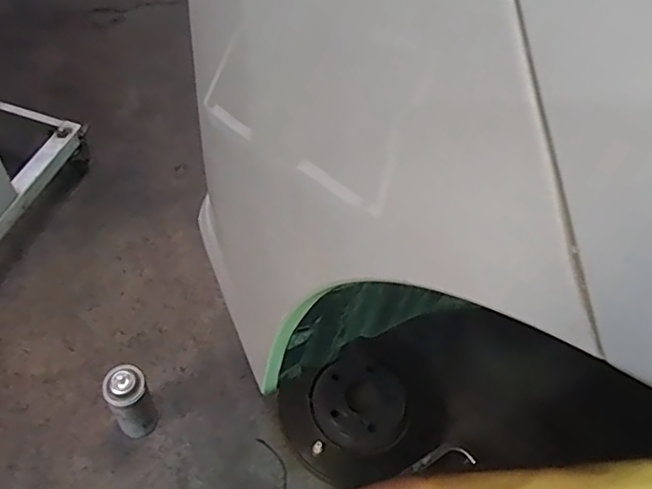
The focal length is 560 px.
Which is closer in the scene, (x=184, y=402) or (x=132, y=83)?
(x=184, y=402)

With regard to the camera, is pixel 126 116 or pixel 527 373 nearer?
pixel 527 373

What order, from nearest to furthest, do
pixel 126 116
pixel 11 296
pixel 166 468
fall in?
1. pixel 166 468
2. pixel 11 296
3. pixel 126 116

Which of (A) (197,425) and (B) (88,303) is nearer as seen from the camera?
(A) (197,425)

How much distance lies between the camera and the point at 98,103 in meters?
1.378

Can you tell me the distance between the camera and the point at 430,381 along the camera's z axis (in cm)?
102.9

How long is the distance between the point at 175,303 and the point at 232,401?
0.807 feet

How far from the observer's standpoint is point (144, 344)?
110.2 cm

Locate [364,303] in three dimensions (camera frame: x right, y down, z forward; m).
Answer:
(0.038, 0.059, 0.570)

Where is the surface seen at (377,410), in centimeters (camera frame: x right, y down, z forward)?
(9.2, 30.0, 102.6)

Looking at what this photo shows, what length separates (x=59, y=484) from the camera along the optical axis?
904 mm

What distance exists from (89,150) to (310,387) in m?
0.791

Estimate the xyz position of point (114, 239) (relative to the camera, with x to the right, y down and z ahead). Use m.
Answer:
(-0.474, -0.012, 1.238)

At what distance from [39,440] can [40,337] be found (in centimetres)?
21.2

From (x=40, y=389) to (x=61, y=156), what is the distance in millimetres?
507

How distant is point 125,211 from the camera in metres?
1.300

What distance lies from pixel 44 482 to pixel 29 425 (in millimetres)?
102

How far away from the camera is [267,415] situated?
1.011 metres

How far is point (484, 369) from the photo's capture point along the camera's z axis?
1014mm

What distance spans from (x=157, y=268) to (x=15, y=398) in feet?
1.210

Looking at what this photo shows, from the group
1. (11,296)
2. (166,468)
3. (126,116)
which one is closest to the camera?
(166,468)

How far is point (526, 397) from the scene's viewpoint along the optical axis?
1.000 meters

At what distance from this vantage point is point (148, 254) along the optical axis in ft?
4.002
